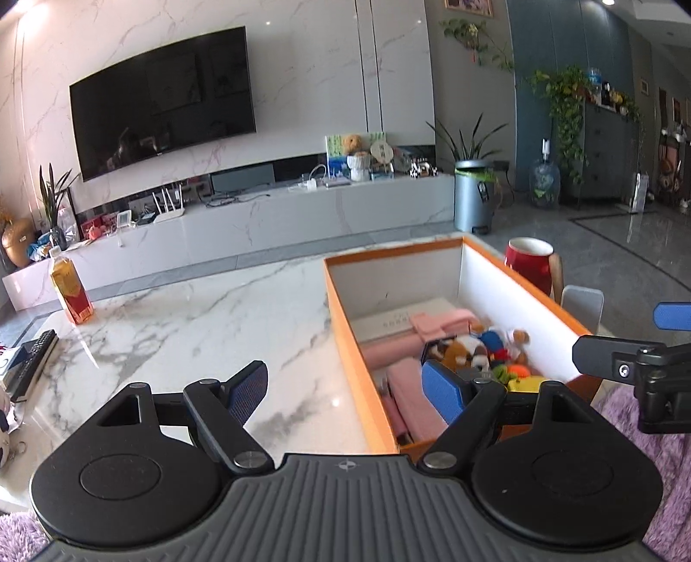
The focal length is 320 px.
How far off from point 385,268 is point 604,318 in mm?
1188

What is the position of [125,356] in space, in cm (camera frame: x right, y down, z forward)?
(-38.6, 11.8, 45.8)

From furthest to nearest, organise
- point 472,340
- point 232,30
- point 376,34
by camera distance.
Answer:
point 376,34 > point 232,30 > point 472,340

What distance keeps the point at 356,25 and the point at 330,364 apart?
2.13 m

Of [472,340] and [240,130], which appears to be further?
[240,130]

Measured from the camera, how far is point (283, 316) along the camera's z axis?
535 mm

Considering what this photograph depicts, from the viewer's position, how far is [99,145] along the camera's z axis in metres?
1.44

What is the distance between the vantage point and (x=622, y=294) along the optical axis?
1.15 metres

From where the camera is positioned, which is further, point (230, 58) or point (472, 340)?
point (230, 58)

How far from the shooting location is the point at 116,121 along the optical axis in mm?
1410

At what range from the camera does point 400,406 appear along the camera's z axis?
0.837 feet

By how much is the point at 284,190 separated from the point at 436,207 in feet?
3.24

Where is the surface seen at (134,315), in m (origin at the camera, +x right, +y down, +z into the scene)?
(-0.449, 0.056, 0.577)

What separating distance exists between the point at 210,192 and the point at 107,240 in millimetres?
755

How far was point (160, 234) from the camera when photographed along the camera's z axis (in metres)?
1.68

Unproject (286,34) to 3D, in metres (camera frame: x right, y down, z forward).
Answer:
(-0.370, -1.568, 1.511)

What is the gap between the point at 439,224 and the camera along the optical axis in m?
2.06

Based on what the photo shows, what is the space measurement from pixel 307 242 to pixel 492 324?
160.2cm

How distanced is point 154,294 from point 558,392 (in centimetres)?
76.3

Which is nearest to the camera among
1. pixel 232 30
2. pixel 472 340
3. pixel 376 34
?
pixel 472 340

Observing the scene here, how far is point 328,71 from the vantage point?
169.6 cm

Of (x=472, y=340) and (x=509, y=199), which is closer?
(x=472, y=340)

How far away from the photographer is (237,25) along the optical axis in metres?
1.40
